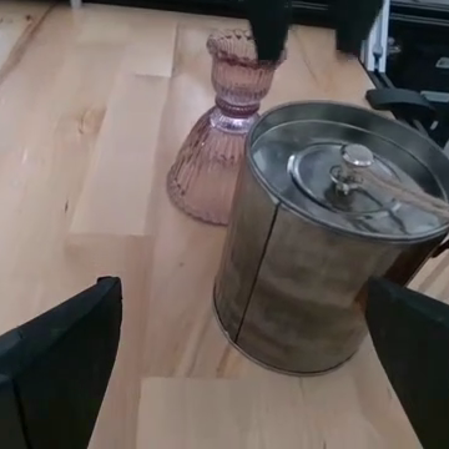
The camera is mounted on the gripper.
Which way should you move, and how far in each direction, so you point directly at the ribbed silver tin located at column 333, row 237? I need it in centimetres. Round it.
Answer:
right: 3 centimetres, then up: 1 centimetre
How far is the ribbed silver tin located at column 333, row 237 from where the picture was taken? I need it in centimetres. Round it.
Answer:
12 centimetres
